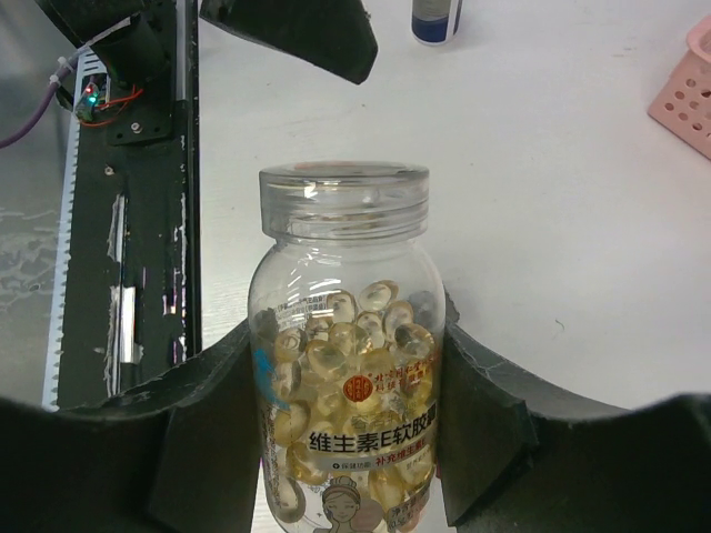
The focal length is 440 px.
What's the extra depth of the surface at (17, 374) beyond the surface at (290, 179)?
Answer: 11.5 inches more distance.
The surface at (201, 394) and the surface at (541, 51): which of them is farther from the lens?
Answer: I think the surface at (541, 51).
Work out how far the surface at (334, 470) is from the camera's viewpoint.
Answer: Its depth is about 3.7 inches.
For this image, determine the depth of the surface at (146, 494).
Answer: Looks like 2.4 inches.
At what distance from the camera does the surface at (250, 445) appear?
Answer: 4.3 inches, roughly.
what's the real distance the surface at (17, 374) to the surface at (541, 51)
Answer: Around 23.4 inches, point to point.
